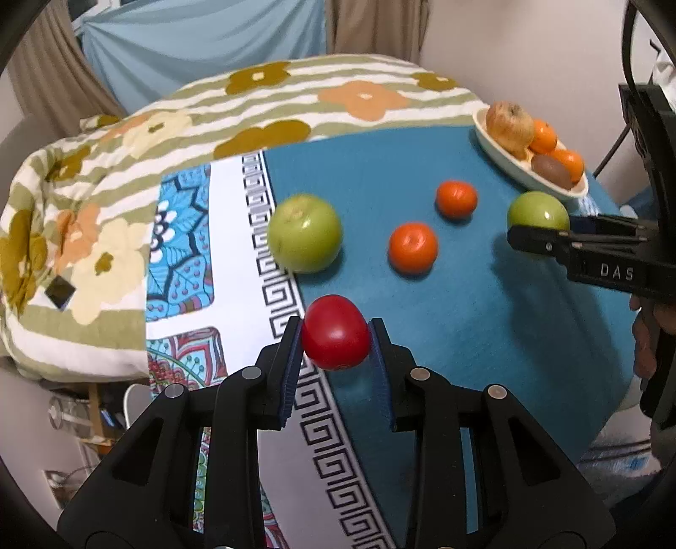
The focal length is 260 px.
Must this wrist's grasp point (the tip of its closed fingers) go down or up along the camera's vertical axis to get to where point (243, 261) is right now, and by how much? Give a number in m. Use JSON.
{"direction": "up", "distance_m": 0.032}

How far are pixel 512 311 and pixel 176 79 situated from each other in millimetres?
1601

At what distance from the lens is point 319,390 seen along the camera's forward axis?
14.7 cm

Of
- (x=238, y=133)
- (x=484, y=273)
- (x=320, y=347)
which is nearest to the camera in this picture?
(x=320, y=347)

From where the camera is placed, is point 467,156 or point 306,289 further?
point 467,156

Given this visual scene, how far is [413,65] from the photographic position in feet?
3.146

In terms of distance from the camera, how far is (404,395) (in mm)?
69

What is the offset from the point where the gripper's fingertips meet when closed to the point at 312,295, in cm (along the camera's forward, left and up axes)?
(5.2, 1.7, 0.9)

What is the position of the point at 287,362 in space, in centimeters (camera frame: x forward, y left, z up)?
(8.4, 1.7, -3.6)

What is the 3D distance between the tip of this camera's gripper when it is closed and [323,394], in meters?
0.053

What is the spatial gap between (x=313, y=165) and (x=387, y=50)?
144.6cm

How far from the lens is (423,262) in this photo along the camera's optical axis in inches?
6.75

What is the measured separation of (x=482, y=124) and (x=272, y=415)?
0.388 metres

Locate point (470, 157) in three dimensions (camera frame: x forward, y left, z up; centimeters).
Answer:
(27.4, -16.6, 12.4)

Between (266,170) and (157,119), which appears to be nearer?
(266,170)

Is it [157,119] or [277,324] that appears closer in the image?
[277,324]

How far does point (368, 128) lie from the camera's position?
62.1 cm

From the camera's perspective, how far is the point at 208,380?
0.146 meters

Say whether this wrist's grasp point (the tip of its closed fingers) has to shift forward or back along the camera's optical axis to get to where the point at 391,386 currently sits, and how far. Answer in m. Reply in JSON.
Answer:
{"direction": "back", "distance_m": 0.058}

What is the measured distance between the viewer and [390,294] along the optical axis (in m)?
0.183

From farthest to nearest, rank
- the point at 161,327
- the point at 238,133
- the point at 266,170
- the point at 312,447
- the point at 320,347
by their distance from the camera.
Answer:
the point at 238,133 → the point at 266,170 → the point at 161,327 → the point at 312,447 → the point at 320,347

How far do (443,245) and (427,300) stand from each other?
0.178 ft

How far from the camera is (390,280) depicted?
189 mm

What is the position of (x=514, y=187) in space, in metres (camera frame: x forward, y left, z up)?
(0.248, -0.212, 0.084)

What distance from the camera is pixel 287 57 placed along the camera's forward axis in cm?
111.8

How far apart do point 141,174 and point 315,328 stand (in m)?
0.747

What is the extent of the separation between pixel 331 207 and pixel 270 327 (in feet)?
0.298
